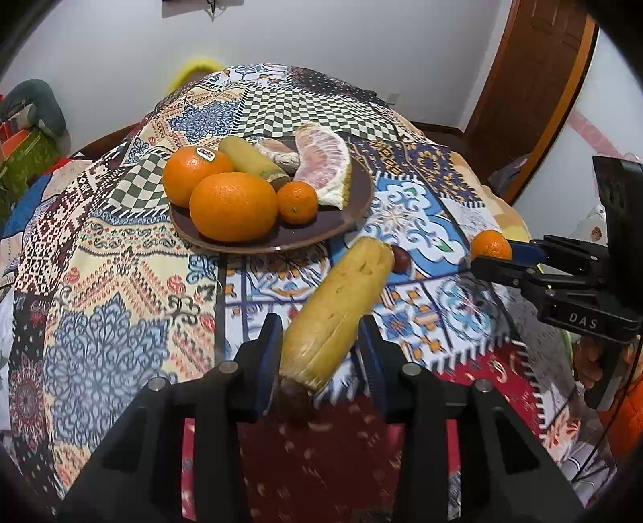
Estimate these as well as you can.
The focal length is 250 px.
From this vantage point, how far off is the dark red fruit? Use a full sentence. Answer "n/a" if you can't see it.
The range from the camera to the dark red fruit is 7.1 inches.
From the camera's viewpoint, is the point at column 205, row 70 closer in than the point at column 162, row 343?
No.
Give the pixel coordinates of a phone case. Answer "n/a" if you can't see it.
n/a
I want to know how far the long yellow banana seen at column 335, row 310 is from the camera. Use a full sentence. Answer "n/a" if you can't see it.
The camera is separated from the long yellow banana seen at column 335, row 310 by 5.0 inches.
